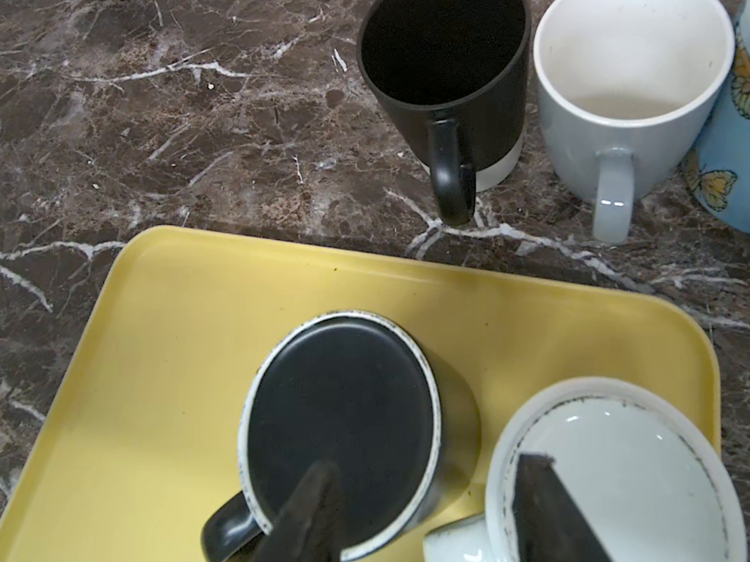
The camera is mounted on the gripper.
To avoid crossing, the arm entering from the image's left edge should take which object, the black mug @ (339, 423) or the white mug @ (631, 475)?
(A) the white mug
(B) the black mug
B
From the camera's view, the black mug @ (339, 423) is on which side of the white mug @ (631, 475): right or left?
(A) left
(B) right
A
